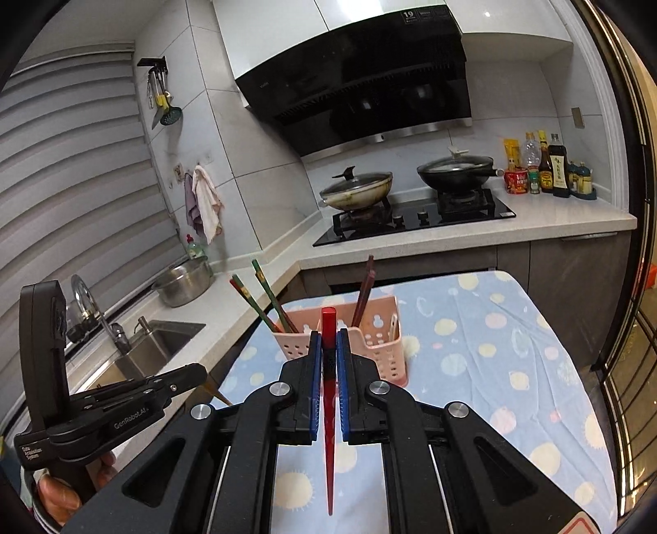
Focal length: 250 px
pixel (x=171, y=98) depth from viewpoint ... 73.7 cm
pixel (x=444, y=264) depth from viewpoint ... 73.6 cm
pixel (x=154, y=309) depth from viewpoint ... 90.2 cm
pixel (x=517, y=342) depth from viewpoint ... 35.3 cm
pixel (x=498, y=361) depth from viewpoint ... 34.0 cm
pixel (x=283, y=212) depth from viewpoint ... 111.1 cm
